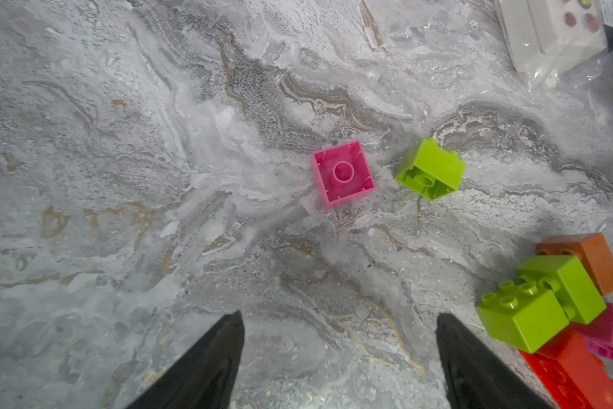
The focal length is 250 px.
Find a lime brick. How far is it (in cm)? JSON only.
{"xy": [522, 315], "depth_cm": 14.0}
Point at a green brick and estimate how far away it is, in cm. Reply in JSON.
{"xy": [560, 272], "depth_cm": 15.0}
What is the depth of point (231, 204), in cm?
16.0
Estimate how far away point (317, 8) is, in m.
0.210
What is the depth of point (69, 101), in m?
0.160
